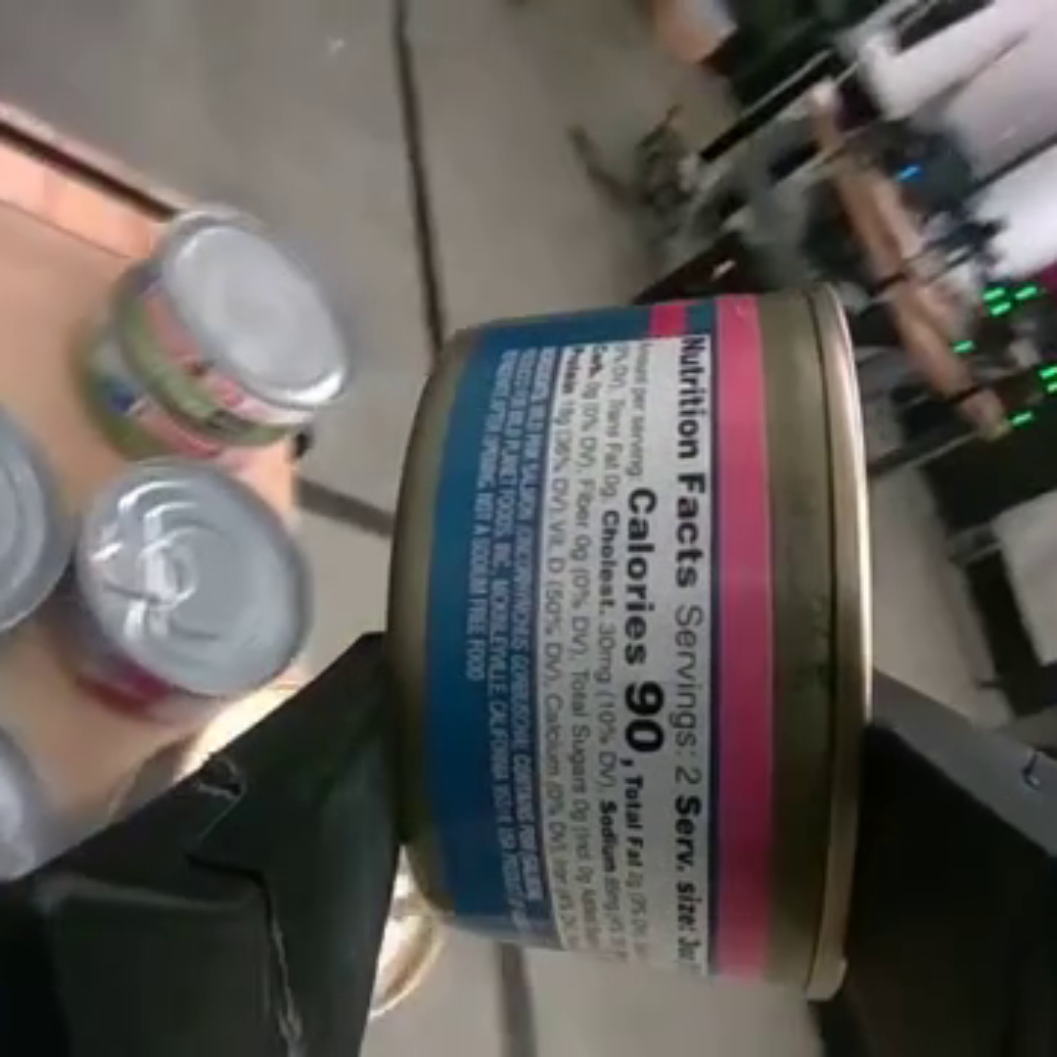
If a ripple spread out evenly in all directions from the camera, which object would it pass second, the silver-topped can at x=227, y=333 or the tuna can at x=632, y=632? The silver-topped can.
If a sonar at the camera pinged, whose echo would come back first, the tuna can at x=632, y=632 or the silver-topped can at x=227, y=333? The tuna can.
Held up as a printed transparency and seen from its printed side, which side of the silver-topped can at x=227, y=333 would the tuna can at x=632, y=632 be on, right or left? Right.
Suppose you tipped the photo onto its side so its top edge faced right. Which of the silver-topped can at x=227, y=333 or the tuna can at x=632, y=632 would sit nearer the right edge? The silver-topped can.
If this image were projected onto a thin translucent screen, which side of the silver-topped can at x=227, y=333 would the tuna can at x=632, y=632 seem to be on, left or right, to someone standing beside the projector? Right.
